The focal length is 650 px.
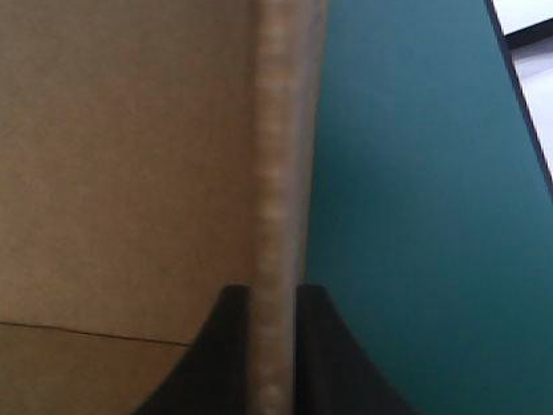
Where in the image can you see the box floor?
(44, 113)

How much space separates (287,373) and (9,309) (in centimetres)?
14.9

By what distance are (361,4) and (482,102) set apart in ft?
0.162

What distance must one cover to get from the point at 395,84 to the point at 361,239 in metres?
0.051

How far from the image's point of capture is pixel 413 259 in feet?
0.708

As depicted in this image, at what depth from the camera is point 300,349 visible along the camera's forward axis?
0.317 feet

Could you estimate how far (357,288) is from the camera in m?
0.218

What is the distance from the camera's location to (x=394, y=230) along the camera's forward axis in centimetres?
21.4

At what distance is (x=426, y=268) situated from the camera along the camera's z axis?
216mm

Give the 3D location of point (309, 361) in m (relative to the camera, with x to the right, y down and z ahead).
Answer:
(0.005, 0.021, 0.093)

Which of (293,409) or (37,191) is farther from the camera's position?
(37,191)

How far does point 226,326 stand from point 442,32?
0.456 ft

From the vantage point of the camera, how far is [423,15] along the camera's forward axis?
20.2 centimetres

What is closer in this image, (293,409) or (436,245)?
(293,409)

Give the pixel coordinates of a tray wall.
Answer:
[281,113]

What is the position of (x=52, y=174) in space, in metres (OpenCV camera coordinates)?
(-0.069, -0.010, 0.201)

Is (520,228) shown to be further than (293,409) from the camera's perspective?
Yes

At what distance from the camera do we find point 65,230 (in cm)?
20.5

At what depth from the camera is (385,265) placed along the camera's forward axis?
216 millimetres
